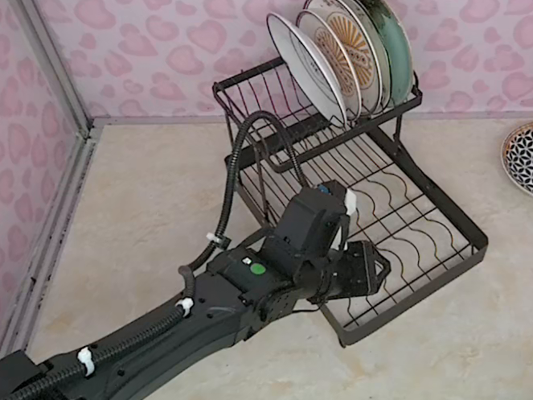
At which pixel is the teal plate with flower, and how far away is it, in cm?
(395, 37), 85.9 cm
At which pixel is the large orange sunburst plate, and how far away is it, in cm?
(342, 26), 84.4 cm
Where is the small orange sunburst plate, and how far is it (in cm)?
(317, 33), 83.2 cm
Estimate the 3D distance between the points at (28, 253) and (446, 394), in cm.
76.6
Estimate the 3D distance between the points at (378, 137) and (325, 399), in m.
0.484
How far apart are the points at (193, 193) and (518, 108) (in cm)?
68.4
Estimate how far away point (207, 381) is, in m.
0.889
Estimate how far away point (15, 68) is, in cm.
103.9
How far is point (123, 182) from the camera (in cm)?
113.9
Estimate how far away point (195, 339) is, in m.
0.523
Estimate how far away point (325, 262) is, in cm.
69.8
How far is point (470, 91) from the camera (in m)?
1.224
